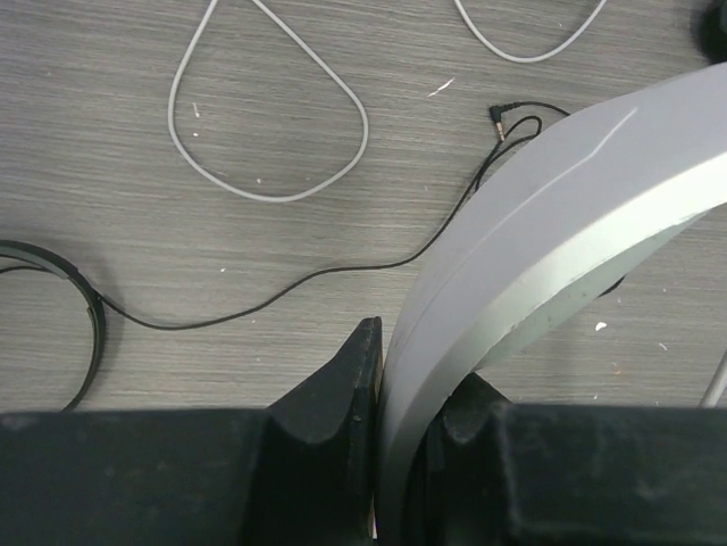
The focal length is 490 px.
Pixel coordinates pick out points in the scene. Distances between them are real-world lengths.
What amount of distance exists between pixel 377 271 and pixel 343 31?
0.18 meters

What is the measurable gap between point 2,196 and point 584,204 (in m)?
0.42

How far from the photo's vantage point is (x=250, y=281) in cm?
38.6

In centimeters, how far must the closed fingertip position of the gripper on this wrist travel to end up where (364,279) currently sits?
24.3

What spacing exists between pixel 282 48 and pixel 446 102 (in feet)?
0.43

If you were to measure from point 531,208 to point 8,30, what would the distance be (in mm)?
425

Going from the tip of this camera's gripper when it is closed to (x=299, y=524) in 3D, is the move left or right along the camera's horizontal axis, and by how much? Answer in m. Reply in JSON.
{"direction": "left", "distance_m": 0.017}

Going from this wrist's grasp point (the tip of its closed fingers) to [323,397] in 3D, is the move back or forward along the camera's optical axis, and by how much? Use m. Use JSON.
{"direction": "back", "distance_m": 0.061}

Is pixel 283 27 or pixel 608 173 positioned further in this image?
pixel 283 27

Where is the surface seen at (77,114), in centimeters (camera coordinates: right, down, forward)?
(-20.4, -11.4, 36.8)

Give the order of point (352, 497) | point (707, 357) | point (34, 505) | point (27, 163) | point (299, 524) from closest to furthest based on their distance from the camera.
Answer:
point (34, 505), point (299, 524), point (352, 497), point (27, 163), point (707, 357)

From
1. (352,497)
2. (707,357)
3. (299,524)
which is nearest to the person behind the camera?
(299,524)

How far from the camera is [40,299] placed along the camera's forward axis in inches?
14.81

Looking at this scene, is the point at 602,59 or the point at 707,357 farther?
the point at 707,357

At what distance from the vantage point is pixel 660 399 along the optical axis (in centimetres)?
41.9

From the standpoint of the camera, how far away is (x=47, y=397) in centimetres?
38.2

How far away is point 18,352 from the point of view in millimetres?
379

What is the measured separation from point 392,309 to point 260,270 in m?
0.11

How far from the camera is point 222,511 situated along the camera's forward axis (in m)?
0.03

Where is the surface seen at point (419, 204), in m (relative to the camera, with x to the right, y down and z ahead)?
(0.046, -0.055, 0.390)

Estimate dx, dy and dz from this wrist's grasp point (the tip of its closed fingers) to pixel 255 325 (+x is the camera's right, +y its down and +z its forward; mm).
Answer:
(-94, 22, 240)

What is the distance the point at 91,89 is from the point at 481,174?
0.29m

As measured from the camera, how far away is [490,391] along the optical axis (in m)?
0.09

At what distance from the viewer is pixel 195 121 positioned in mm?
374

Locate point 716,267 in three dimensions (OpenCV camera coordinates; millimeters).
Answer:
(318, -5, 413)

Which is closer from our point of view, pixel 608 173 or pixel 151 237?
pixel 608 173

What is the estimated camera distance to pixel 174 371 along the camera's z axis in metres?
0.39
